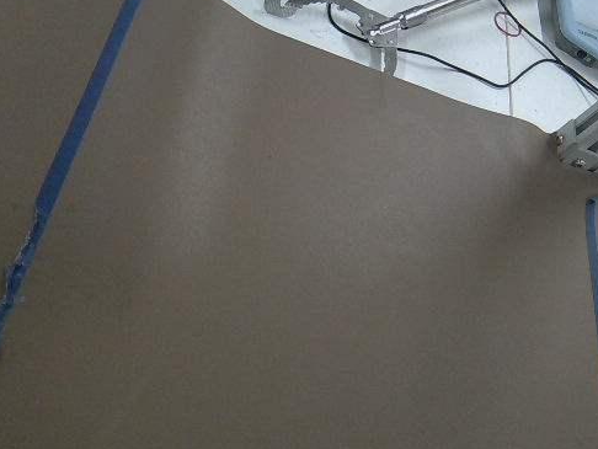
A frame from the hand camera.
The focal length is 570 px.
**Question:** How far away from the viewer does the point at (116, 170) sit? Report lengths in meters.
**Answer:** roughly 0.357 meters

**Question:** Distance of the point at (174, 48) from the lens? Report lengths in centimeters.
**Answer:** roughly 41.1 centimeters

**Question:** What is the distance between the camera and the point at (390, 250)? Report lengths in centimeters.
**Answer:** roughly 39.6 centimeters

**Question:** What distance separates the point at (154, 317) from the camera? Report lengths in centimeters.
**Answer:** roughly 32.6 centimeters

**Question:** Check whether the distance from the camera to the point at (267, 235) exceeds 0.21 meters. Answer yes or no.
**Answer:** yes

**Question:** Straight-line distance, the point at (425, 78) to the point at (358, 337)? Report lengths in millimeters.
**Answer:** roughly 384 millimeters

